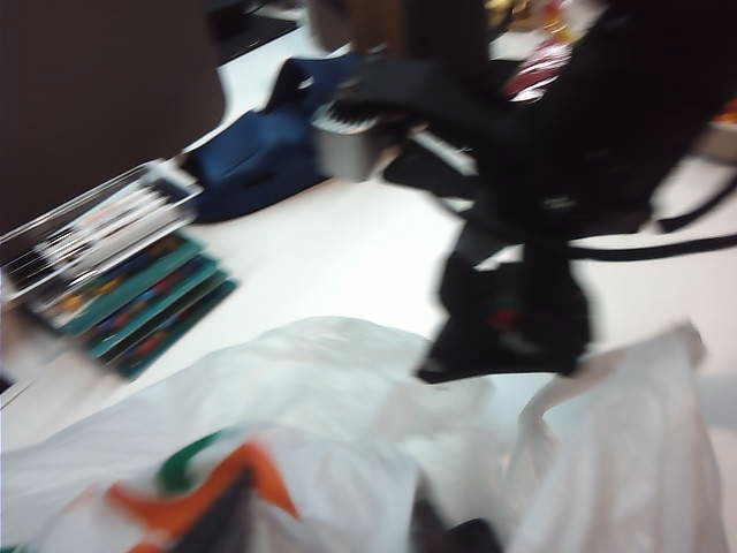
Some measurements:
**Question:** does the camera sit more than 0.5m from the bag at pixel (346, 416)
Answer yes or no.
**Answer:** no

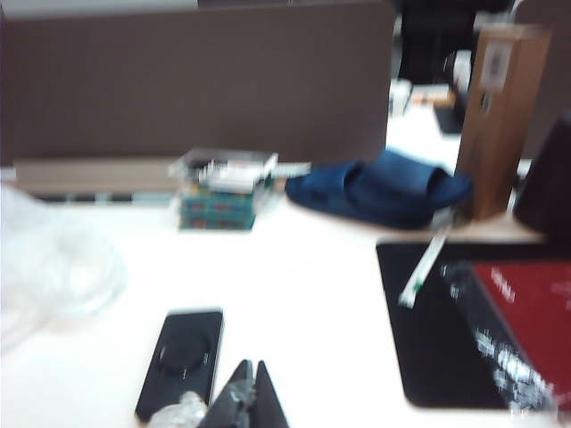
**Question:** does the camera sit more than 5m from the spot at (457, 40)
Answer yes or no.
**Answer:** no

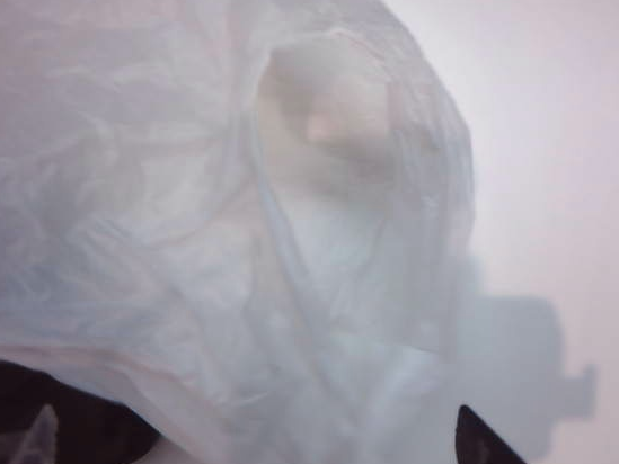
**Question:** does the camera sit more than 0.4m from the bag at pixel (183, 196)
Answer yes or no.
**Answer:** no

